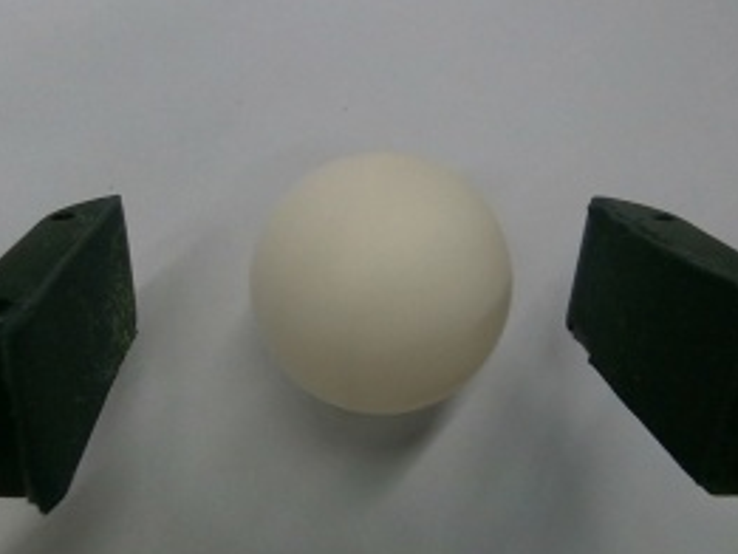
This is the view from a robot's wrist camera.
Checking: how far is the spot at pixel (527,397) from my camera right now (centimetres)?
approximately 11.4 centimetres
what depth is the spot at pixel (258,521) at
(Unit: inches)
approximately 3.8 inches
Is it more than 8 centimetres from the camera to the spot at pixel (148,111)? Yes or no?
yes
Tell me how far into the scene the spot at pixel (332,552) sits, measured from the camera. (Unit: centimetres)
approximately 9.7 centimetres
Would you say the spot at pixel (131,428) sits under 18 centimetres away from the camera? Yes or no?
yes
